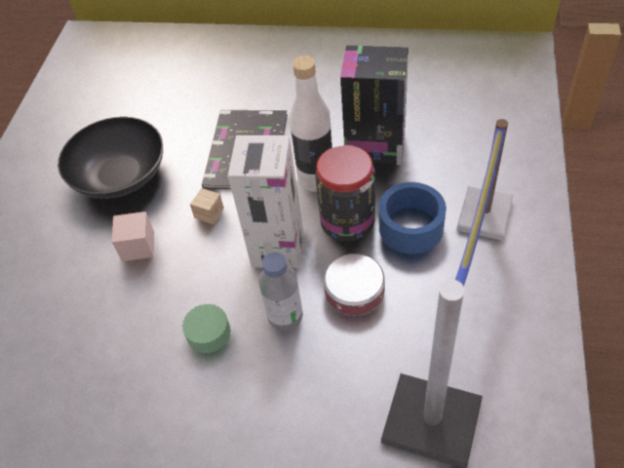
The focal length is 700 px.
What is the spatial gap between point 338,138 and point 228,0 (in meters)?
0.442

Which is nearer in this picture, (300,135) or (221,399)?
(221,399)

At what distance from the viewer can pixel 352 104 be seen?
1.036 meters

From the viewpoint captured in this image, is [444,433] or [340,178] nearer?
[444,433]

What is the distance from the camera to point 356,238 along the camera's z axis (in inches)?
40.51

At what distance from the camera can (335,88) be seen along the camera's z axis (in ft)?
4.090

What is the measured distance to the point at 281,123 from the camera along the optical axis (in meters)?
1.189

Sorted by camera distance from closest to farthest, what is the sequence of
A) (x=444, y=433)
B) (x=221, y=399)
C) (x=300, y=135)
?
1. (x=444, y=433)
2. (x=221, y=399)
3. (x=300, y=135)

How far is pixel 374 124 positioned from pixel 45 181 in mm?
554

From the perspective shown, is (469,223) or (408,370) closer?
(408,370)

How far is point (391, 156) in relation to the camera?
1111 mm

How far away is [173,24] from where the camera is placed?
4.586 feet

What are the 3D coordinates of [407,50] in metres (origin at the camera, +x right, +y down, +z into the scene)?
(0.139, -0.269, 1.022)

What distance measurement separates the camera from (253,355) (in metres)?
0.937

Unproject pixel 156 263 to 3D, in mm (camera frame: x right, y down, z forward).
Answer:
(-232, 44, 1042)

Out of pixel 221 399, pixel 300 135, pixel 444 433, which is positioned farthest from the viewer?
pixel 300 135

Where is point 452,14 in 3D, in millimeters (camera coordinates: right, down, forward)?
(273, -426, 1355)

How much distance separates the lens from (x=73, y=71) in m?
1.332

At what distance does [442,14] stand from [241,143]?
0.654m

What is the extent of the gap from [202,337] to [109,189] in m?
0.347

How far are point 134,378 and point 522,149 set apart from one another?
68.9cm

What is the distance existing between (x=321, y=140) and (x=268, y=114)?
0.712ft

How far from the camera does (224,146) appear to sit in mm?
1166
